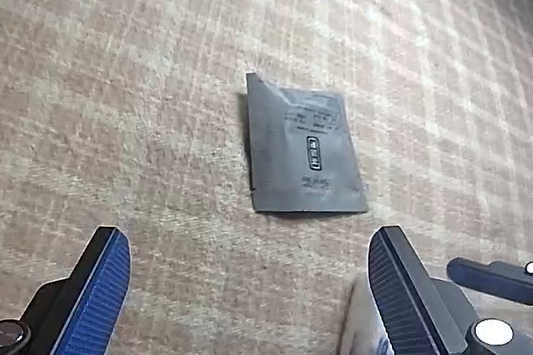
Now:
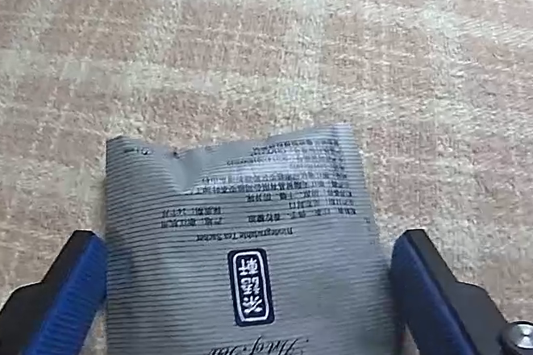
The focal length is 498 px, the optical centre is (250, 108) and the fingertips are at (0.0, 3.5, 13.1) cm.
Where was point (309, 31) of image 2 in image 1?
[323, 45]
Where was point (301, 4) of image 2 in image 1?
[320, 28]
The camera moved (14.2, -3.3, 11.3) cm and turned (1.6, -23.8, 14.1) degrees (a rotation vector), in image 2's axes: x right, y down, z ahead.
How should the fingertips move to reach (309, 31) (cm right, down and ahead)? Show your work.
Same point in image 1: (323, 45)
Lens distortion: small
With the camera's turn undone = (323, 45) rotated by (-1.6, 23.8, -14.1) degrees = (539, 4)
Parallax in x = 539 - 309 = 230 px
Pixels from centre = 539 - 250 = 289 px
Depth = (focal length · move right - pixels from centre · move ahead) / parallax = (498 · 14.2 - 289 · 11.3) / 230 = (7071.6 - 3265.7) / 230 = 3805.9 / 230 = 16.5 cm
Right of the camera = (x - centre x) · depth / focal length = (309 - 250) · 16.5 / 498 = 2.0 cm
Down from the camera = (y - centre y) · depth / focal length = (31 - 108) · 16.5 / 498 = -2.6 cm
From the fingertips = (right, down, depth) - fingertips = (2.0, -2.6, 16.5) - (0.0, 3.5, 13.1) = (2.0, -6.1, 3.4) cm
Is that point where the fingertips would close? no
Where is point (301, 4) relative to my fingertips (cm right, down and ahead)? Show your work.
Same point in image 1: (320, 28)
Lens distortion: small
With the camera's turn undone = (320, 28) rotated by (-1.6, 23.8, -14.1) degrees = (530, -14)
Parallax in x = 530 - 301 = 229 px
Pixels from centre = 530 - 250 = 280 px
Depth = (focal length · move right - pixels from centre · move ahead) / parallax = (498 · 14.2 - 280 · 11.3) / 229 = (7071.6 - 3164) / 229 = 3907.6 / 229 = 17.1 cm
Right of the camera = (x - centre x) · depth / focal length = (301 - 250) · 17.1 / 498 = 1.8 cm
Down from the camera = (y - centre y) · depth / focal length = (4 - 108) · 17.1 / 498 = -3.6 cm
From the fingertips = (right, down, depth) - fingertips = (1.8, -3.6, 17.1) - (0.0, 3.5, 13.1) = (1.8, -7.1, 4.0) cm
Is that point where the fingertips would close? no
